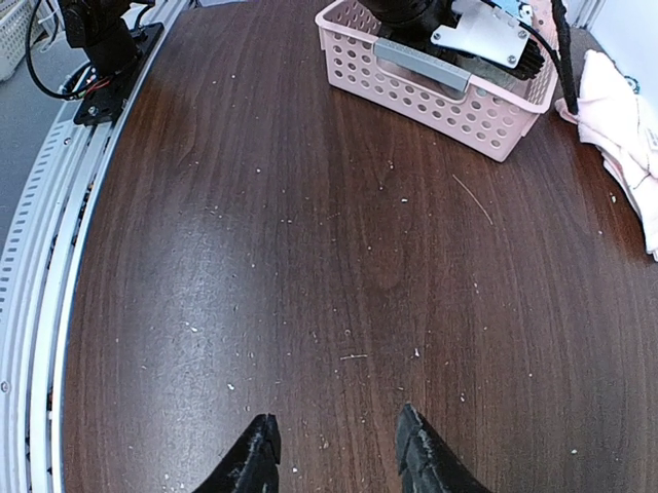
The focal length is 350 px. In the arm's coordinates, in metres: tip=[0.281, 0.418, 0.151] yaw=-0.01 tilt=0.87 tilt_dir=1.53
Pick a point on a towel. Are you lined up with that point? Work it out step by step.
Towel: at (615, 120)
Spot straight below the gripper: (334, 415)
Error right in the picture ≈ 0.314 m
Error up in the picture ≈ 0.249 m
Picture right, in the arm's axes = (cos(yaw), sin(yaw)) = (cos(-0.01), sin(-0.01)) = (1.000, -0.010)
Picture up, in the arm's axes = (-sin(yaw), cos(yaw)) = (0.010, 1.000)
Move = error right * picture right + error up * picture up = 0.314 * (1.000, -0.010) + 0.249 * (0.010, 1.000) = (0.316, 0.246) m
Goal = tip + move = (0.281, 0.418) + (0.316, 0.246) = (0.597, 0.664) m
Length of the move = sqrt(0.316^2 + 0.246^2) = 0.400 m
Lined up (within 0.02 m)? 0.400 >= 0.02, so no
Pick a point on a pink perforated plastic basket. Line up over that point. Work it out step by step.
Pink perforated plastic basket: at (489, 117)
Spot straight below the gripper: (334, 415)
Error right in the picture ≈ 0.132 m
Error up in the picture ≈ 0.213 m
Picture right, in the arm's axes = (cos(yaw), sin(yaw)) = (cos(-0.01), sin(-0.01)) = (1.000, -0.010)
Picture up, in the arm's axes = (-sin(yaw), cos(yaw)) = (0.010, 1.000)
Move = error right * picture right + error up * picture up = 0.132 * (1.000, -0.010) + 0.213 * (0.010, 1.000) = (0.134, 0.212) m
Goal = tip + move = (0.281, 0.418) + (0.134, 0.212) = (0.415, 0.630) m
Length of the move = sqrt(0.134^2 + 0.212^2) = 0.251 m
Lined up to begin with (within 0.02 m)? 0.251 >= 0.02, so no
